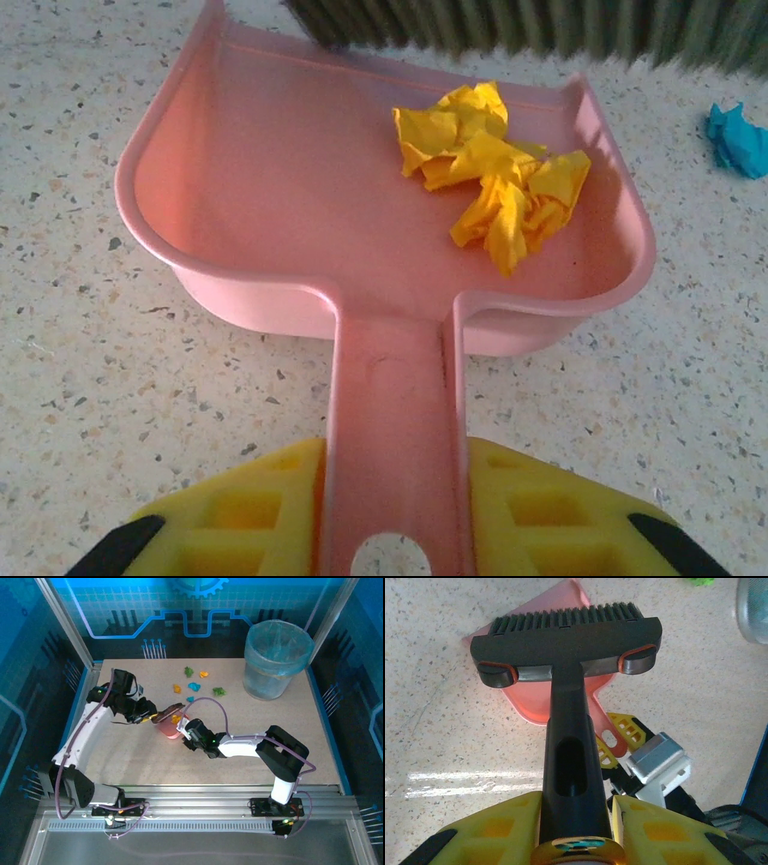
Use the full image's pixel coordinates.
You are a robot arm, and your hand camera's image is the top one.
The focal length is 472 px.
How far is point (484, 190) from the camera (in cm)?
15.4
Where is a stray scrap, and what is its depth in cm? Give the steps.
Position in the image: (735, 134)
Opposite edges: (736, 106), (736, 172)
Apparent size = 172 − 106 = 66 px
Real size ≈ 2.8 cm
Distance from the camera = focal length × real size / apparent size = 472 × 2.8 / 66 = 20.0 cm
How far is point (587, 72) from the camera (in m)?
0.205
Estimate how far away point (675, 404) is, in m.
0.160
